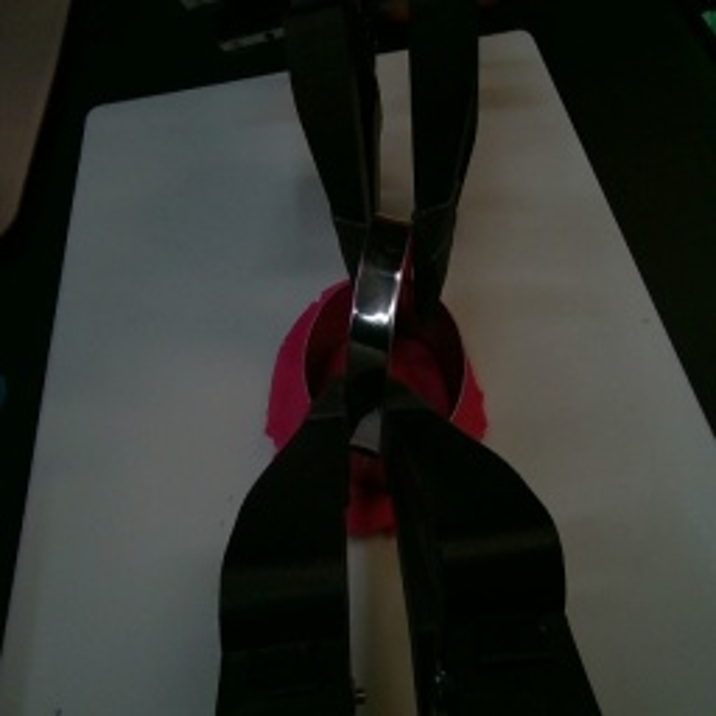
the point at <185, 692> or the point at <325, 457> farther away = the point at <185, 692>
real distance the point at <681, 443> to the point at <185, 692> = 7.4 inches
the point at <241, 384> camera distance = 6.9 inches
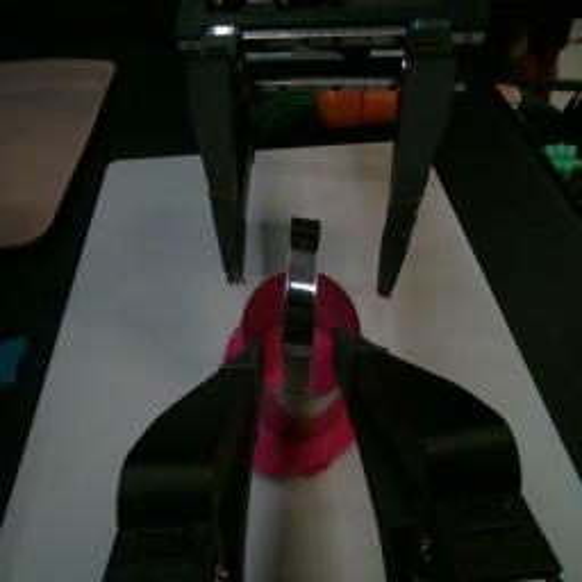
the white board at <162, 298> or the point at <230, 226> farther away = the white board at <162, 298>
real distance the white board at <162, 298> to the point at <144, 458> = 6.6 inches
the point at <499, 196> camera distance = 11.2 inches
